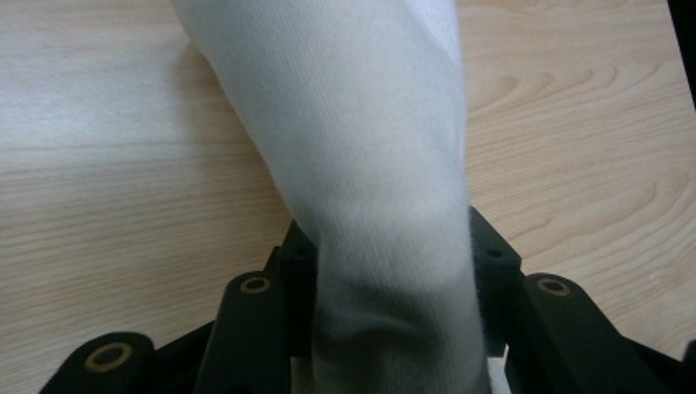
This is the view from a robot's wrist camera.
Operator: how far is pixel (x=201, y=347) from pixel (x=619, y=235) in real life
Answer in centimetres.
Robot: 29.8 cm
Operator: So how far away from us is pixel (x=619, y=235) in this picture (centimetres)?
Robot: 25.9 cm
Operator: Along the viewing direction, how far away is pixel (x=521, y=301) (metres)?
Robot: 0.065 m
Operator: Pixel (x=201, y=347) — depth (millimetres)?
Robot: 66 mm
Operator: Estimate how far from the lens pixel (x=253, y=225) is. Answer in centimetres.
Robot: 15.6 cm
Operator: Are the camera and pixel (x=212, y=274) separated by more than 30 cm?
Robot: no
